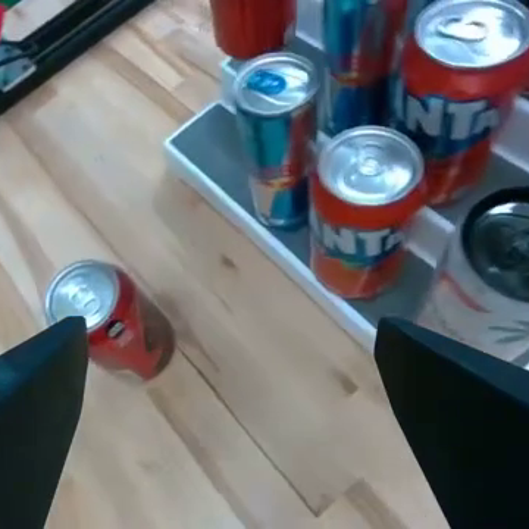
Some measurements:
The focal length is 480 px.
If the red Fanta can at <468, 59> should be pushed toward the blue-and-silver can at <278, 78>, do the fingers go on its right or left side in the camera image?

right

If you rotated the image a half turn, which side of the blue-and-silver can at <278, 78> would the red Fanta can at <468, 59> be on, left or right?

left

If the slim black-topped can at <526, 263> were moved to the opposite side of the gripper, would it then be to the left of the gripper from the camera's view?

yes

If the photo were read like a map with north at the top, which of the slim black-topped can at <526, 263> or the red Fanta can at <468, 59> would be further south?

the slim black-topped can

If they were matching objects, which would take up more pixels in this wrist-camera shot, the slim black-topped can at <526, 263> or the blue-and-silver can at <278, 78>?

the slim black-topped can

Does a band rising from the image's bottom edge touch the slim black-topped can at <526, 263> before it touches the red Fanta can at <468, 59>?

yes

